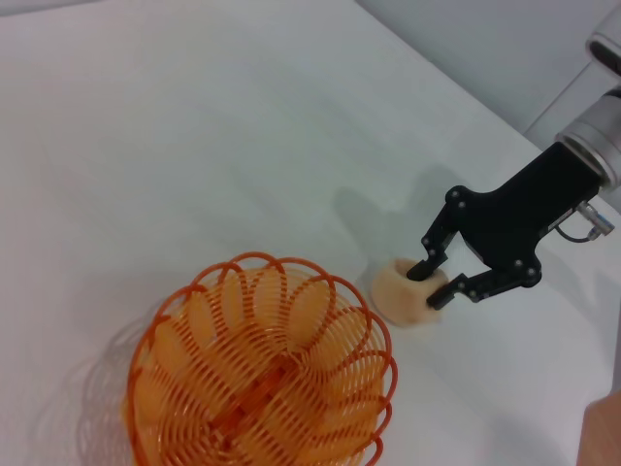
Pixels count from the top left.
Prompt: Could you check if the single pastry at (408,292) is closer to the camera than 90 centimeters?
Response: yep

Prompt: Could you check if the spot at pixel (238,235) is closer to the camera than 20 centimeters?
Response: nope

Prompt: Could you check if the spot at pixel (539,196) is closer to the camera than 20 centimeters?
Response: nope

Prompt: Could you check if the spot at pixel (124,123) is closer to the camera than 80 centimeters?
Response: yep

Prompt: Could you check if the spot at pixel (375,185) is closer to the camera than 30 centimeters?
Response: nope

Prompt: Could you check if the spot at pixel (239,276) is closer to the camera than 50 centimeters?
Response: yep

